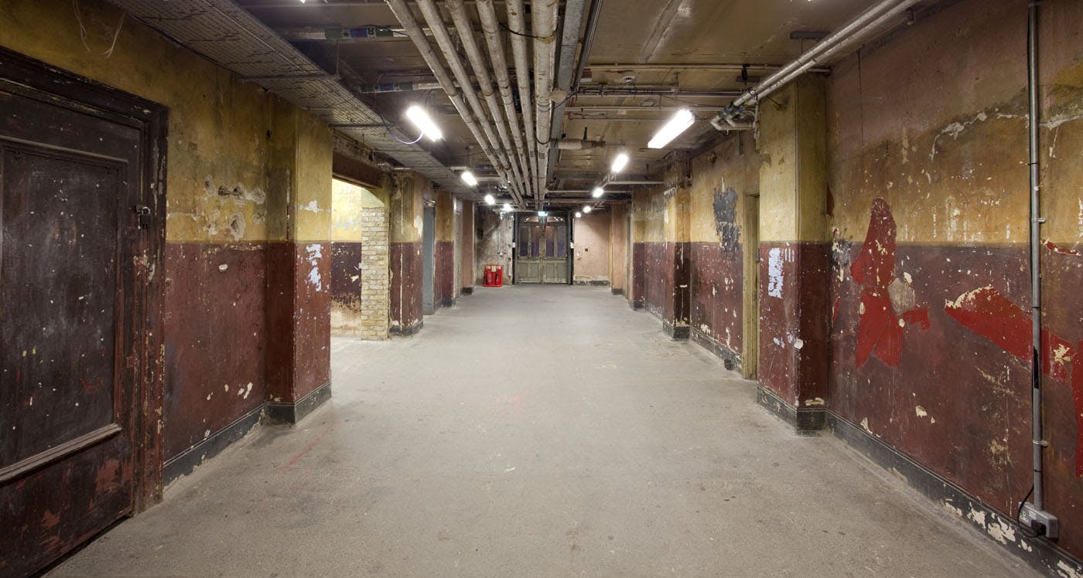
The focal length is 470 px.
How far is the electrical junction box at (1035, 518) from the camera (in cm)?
210.2
